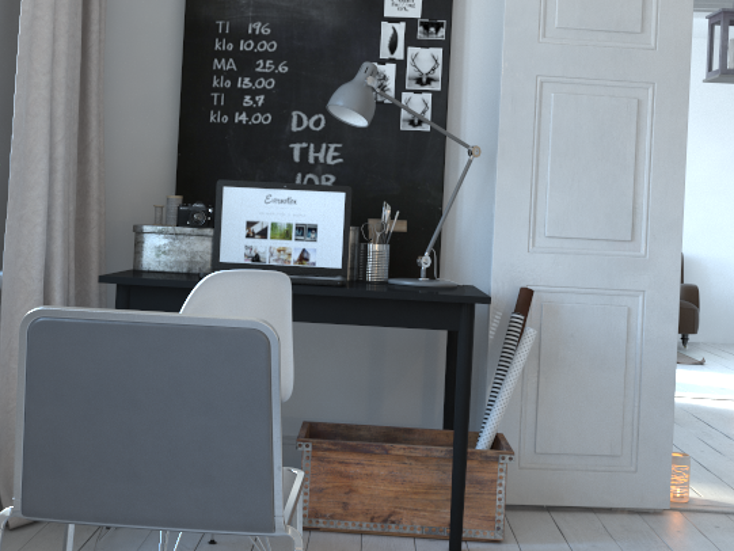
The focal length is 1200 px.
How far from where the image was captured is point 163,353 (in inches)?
75.8

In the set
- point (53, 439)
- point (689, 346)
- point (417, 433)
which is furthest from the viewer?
point (689, 346)

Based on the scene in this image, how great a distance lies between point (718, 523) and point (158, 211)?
217 cm

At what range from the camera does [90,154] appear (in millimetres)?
3975

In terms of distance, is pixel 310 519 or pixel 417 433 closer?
pixel 310 519

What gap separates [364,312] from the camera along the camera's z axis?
3594mm

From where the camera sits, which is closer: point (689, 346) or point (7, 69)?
point (7, 69)

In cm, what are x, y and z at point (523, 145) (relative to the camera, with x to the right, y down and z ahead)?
(53, -44, 413)

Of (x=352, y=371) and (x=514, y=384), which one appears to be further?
(x=352, y=371)

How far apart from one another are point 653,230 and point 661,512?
0.99 meters

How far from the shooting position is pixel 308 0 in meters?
4.22

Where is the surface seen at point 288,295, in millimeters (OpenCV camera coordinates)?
(-205, 50, 3124)

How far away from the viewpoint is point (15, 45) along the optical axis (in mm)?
4002

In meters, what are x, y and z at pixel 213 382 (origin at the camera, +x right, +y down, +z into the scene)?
(-0.25, 0.17, 1.94)

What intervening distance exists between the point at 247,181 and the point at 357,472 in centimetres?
100

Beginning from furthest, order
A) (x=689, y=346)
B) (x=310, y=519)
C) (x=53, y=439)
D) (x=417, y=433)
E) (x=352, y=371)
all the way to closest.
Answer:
1. (x=689, y=346)
2. (x=352, y=371)
3. (x=417, y=433)
4. (x=310, y=519)
5. (x=53, y=439)

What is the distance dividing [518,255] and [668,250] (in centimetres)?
53

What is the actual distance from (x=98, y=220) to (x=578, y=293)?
166 cm

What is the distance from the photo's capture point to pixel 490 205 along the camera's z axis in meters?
4.30

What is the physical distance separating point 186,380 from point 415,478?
1.90 m

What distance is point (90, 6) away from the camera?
3.96m

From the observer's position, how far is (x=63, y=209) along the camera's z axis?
3608mm

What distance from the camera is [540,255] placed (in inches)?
163
